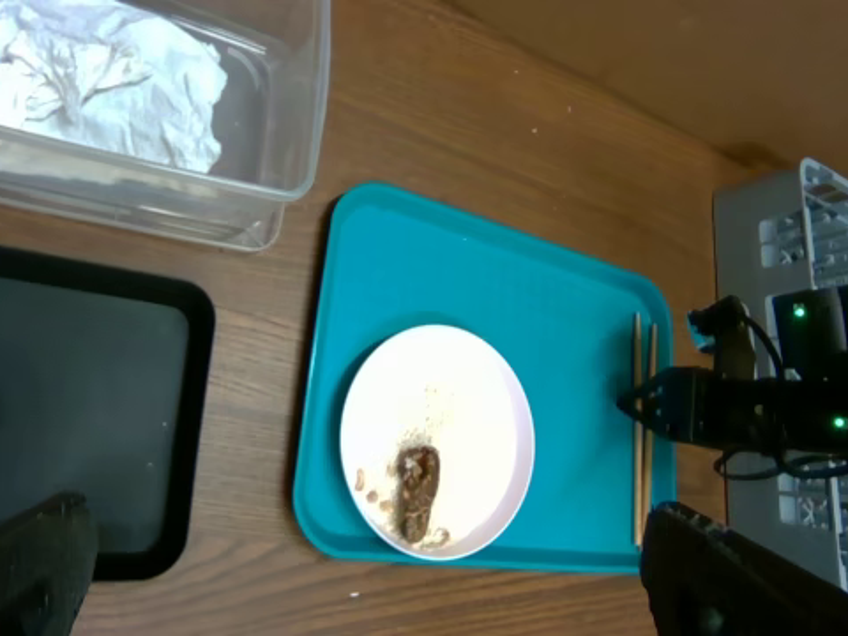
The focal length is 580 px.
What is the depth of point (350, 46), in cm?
52.4
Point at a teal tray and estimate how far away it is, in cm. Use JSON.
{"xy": [430, 265], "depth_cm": 51.5}
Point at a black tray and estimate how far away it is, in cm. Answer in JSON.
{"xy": [6, 363], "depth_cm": 35.6}
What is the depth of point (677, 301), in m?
0.667
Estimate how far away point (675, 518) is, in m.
0.087
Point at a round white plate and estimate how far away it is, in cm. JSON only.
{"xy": [437, 380], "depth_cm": 48.4}
